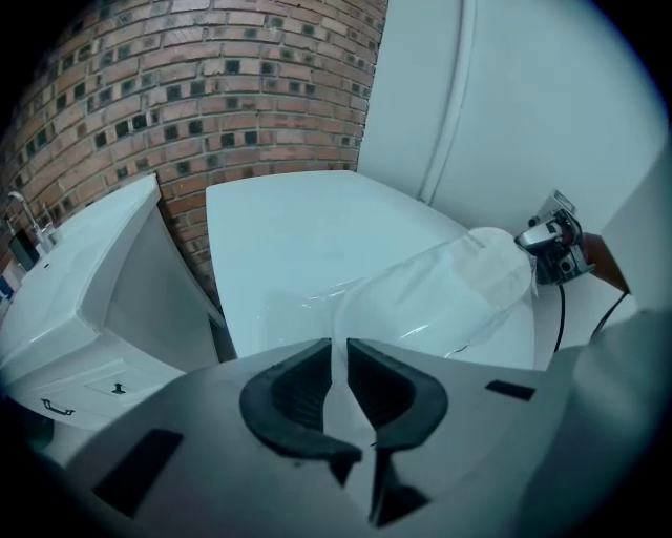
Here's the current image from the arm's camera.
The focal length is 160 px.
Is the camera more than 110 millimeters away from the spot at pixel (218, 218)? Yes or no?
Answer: Yes.
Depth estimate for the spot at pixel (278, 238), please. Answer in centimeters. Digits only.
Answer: 24
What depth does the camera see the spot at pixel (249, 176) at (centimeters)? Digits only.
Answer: 49
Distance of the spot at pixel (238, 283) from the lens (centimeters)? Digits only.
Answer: 16
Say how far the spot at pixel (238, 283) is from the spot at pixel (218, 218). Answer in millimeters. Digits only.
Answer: 186
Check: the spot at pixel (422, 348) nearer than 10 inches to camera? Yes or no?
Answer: Yes.
